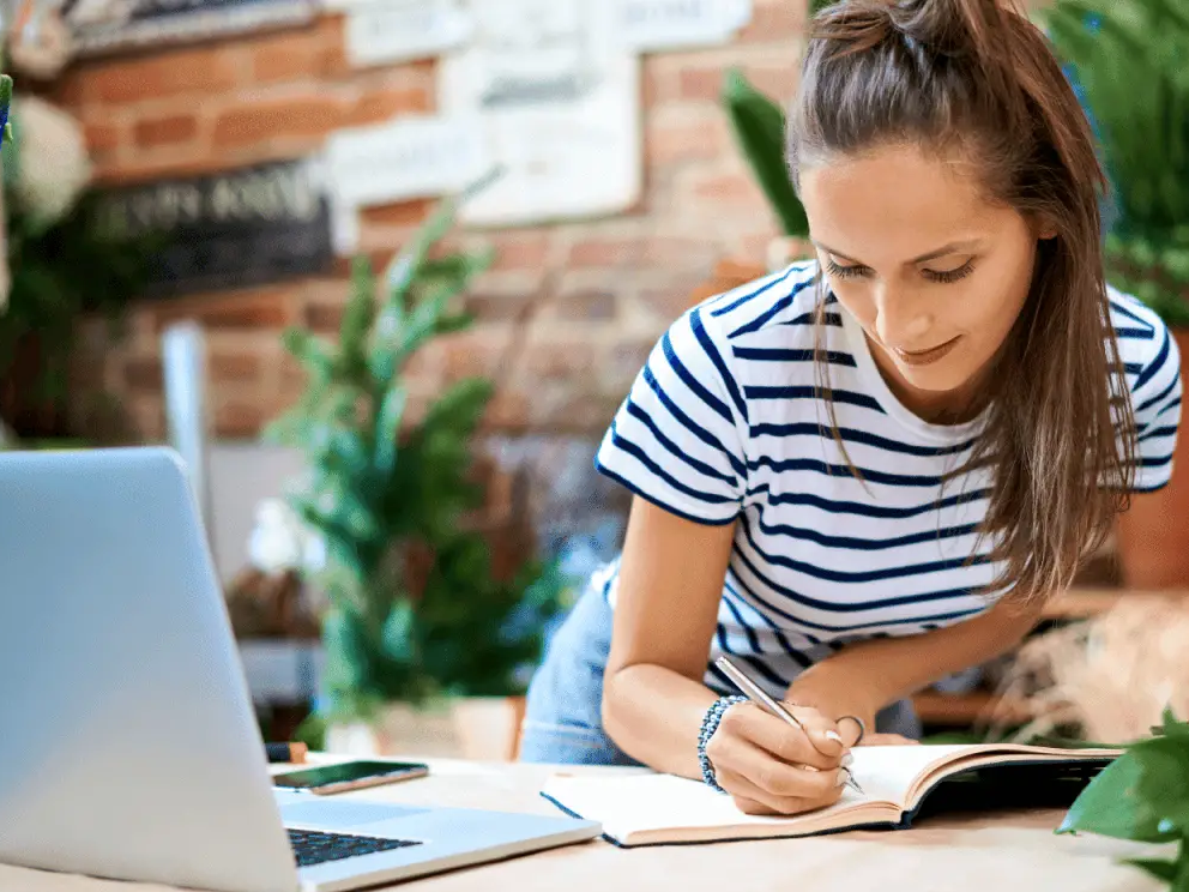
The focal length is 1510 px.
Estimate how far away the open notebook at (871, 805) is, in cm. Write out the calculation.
Edge pixels: (555, 806), (1118, 755)
Physical span parallel to the image plane ≈ 31.9 cm
Apparent span = √((1118 − 555)² + (806 − 755)²) = 565 px
Depth = focal length × physical span / apparent span = 1510 × 31.9 / 565 = 85.3 cm
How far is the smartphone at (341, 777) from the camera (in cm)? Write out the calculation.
Edge pixels: (277, 786), (425, 764)
Physical span parallel to the image plane ≈ 9.9 cm
Apparent span = √((425 − 277)² + (786 − 764)²) = 150 px
Depth = focal length × physical span / apparent span = 1510 × 9.9 / 150 = 99.7 cm
